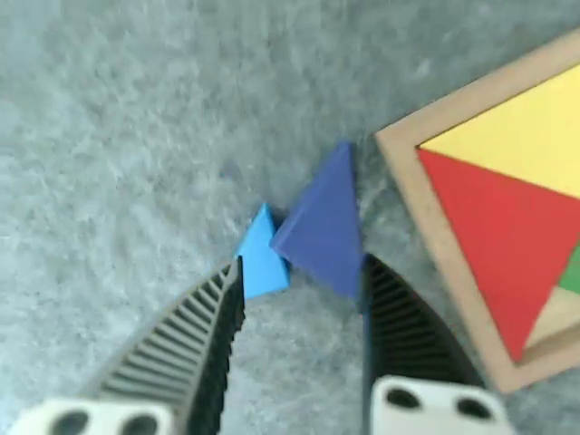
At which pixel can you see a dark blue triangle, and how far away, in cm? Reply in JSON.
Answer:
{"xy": [322, 227], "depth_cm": 14.7}

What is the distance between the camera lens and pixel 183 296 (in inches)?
4.06

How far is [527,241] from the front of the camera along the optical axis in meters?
0.154

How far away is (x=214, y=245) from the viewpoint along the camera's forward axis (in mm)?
161

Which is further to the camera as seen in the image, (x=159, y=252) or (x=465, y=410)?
(x=159, y=252)

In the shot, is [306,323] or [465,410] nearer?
[465,410]

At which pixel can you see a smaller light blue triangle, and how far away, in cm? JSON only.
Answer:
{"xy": [264, 258], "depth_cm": 15.4}

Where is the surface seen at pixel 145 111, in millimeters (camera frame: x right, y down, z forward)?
(-50, -37, 152)

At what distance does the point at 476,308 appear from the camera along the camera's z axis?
0.536 feet

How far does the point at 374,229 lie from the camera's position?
16.2 cm

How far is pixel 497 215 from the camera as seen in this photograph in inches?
5.98

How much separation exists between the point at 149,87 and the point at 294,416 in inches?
5.84

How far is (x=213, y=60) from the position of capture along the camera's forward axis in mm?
149

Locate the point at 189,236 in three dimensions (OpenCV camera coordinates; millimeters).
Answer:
(-35, 9, 159)

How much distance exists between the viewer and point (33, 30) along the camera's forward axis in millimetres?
147

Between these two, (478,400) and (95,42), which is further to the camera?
(95,42)

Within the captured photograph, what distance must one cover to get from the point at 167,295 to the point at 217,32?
0.101m

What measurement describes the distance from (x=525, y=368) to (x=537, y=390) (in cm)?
1.8

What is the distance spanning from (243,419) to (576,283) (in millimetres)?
146
